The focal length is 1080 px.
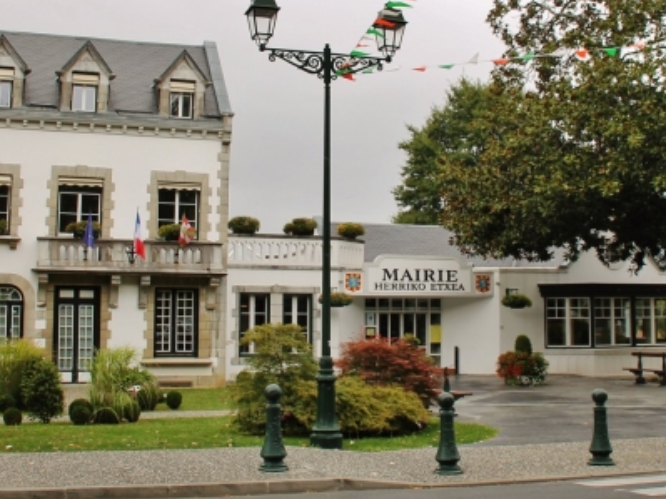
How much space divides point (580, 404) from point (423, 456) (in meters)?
10.4

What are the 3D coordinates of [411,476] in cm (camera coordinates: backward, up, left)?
(-1268, -263, -92)

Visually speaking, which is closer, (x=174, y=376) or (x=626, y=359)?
(x=174, y=376)

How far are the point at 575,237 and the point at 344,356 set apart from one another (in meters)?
15.5

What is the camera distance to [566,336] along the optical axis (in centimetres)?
3687

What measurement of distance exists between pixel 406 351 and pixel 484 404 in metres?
5.97

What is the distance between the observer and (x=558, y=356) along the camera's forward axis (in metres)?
36.9

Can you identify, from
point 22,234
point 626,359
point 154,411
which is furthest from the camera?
point 626,359

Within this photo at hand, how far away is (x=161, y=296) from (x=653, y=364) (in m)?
17.1

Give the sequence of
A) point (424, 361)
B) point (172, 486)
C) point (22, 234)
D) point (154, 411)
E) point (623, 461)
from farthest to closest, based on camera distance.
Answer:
point (22, 234), point (154, 411), point (424, 361), point (623, 461), point (172, 486)

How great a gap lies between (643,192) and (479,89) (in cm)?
2526

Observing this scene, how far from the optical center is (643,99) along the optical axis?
28.2 meters

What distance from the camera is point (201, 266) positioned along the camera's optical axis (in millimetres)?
31254

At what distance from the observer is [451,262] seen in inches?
1410

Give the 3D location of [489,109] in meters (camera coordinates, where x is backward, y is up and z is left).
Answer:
(-33.85, 4.43, -4.96)

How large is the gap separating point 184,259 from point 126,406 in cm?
1269

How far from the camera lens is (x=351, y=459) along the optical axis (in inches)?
535

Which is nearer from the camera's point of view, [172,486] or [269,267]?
[172,486]

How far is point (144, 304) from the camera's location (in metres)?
31.1

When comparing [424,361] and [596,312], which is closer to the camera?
[424,361]

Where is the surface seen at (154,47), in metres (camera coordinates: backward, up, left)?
(-34.44, 6.44, 5.69)

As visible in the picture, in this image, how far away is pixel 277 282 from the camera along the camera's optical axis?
109 ft

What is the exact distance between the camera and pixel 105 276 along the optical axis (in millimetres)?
30754
